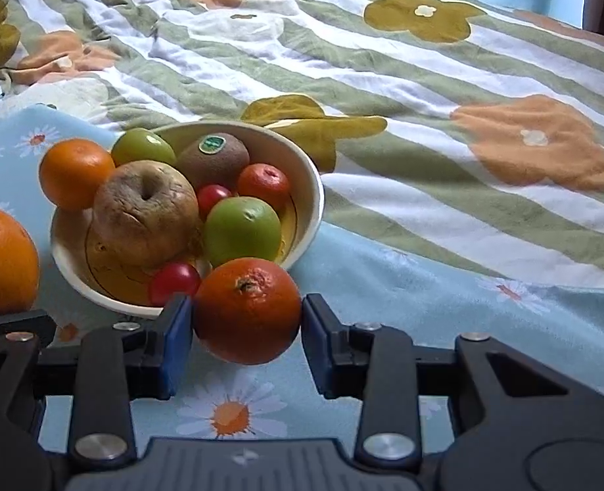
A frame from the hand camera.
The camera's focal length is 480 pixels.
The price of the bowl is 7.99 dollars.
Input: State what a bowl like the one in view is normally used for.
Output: Holding or serving food
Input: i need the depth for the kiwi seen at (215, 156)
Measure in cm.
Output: roughly 36.9 cm
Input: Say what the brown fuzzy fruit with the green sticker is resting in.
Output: A round bowl
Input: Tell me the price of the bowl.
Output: The bowl costs 7.99 dollars.
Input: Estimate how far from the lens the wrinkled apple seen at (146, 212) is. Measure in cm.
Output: roughly 29.8 cm
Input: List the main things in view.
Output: Fruit, a bowl, a gripper, a blue daisy-print cloth, a striped floral fabric
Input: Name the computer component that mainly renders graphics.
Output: The GPU
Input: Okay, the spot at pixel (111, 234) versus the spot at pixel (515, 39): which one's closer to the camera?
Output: the spot at pixel (111, 234)
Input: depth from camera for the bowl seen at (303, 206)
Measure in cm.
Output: roughly 35.7 cm
